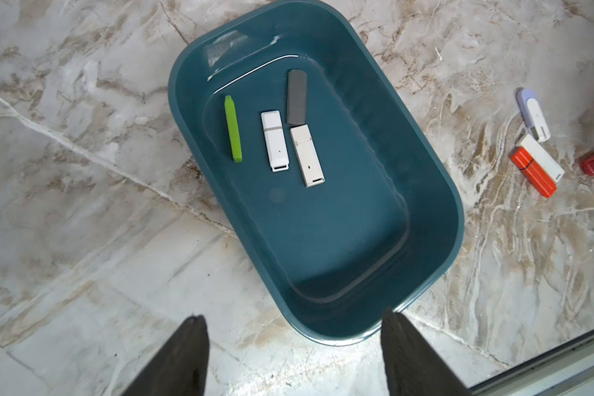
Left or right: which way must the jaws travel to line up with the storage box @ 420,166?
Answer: right
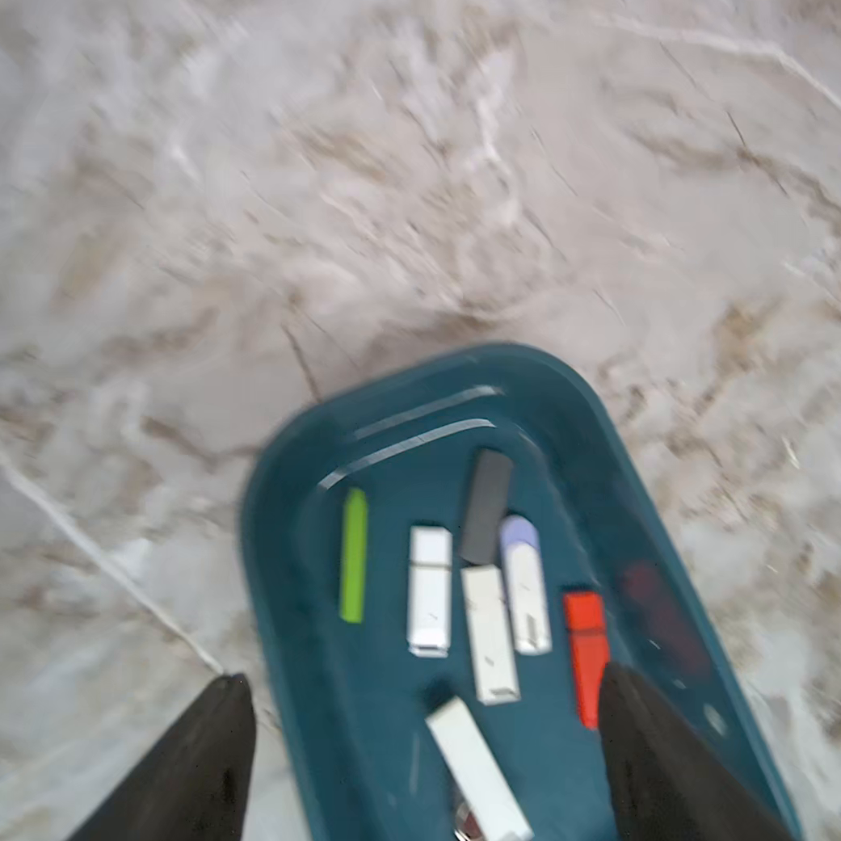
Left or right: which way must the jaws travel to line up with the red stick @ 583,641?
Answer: right
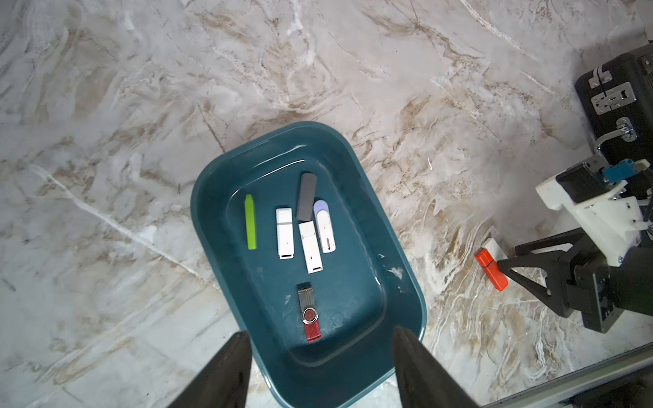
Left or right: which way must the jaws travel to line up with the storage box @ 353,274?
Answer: right
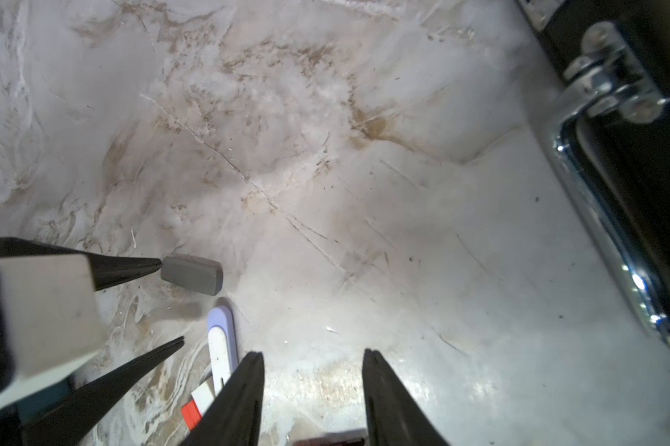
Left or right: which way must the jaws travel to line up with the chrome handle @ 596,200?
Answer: right
